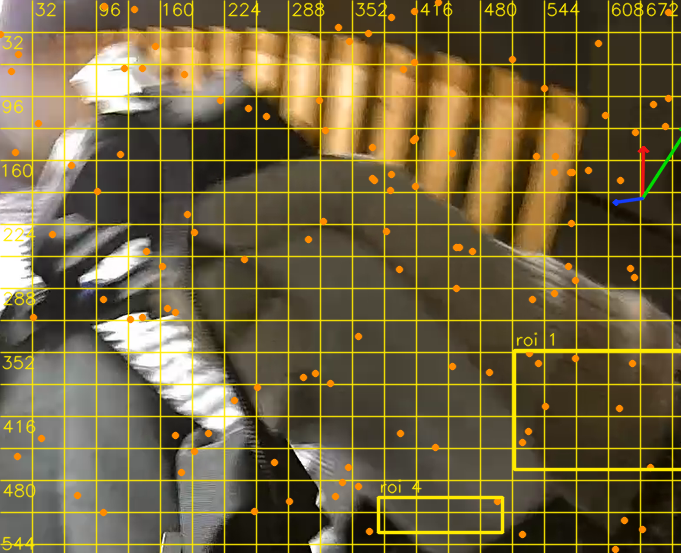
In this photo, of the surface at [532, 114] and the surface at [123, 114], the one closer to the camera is the surface at [123, 114].
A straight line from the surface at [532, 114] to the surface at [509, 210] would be 0.10 metres long.
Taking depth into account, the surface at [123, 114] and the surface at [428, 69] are 0.42 metres apart.
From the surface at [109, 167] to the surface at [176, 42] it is 0.58 metres.
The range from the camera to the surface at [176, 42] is 0.66 metres.
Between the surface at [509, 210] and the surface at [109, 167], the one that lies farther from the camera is the surface at [509, 210].
